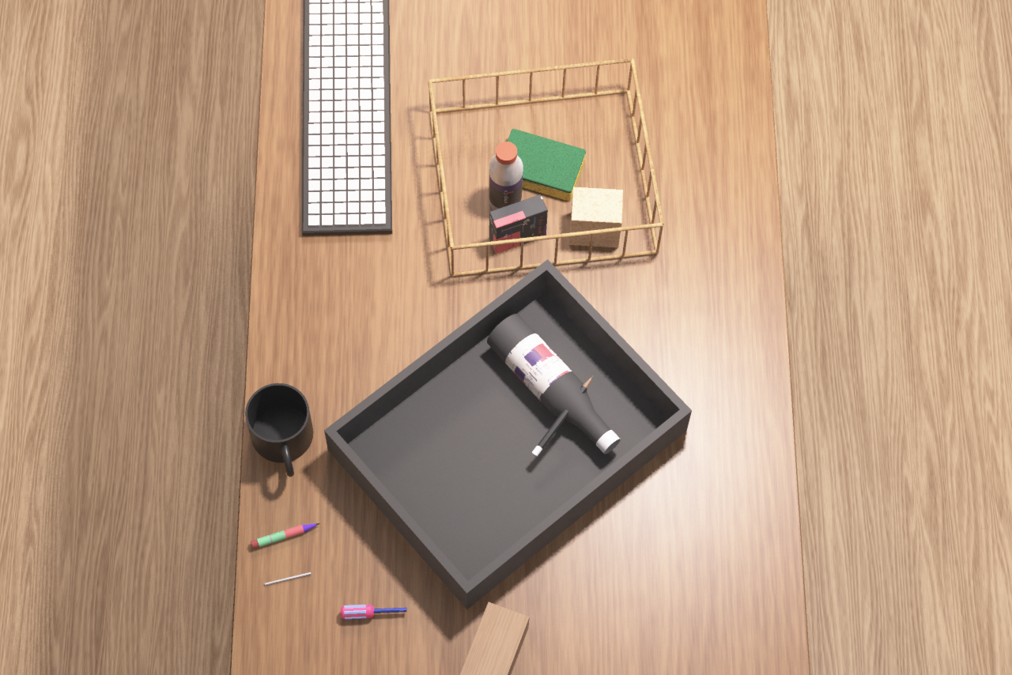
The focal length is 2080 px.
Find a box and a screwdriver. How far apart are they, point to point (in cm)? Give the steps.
Box: at (596, 216), depth ~ 294.3 cm
Screwdriver: at (365, 611), depth ~ 276.5 cm
Gap in the image plane ~ 62.2 cm
Depth gap = 294.3 - 276.5 = 17.8 cm
Straight-line distance = sqrt(gap in the image plane**2 + depth gap**2) = sqrt(62.2**2 + 17.8**2) = 64.7 cm
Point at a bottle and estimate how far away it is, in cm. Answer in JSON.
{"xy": [505, 176], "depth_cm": 293.3}
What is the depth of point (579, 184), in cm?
305.4
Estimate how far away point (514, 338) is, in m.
2.88
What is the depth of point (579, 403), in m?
2.85
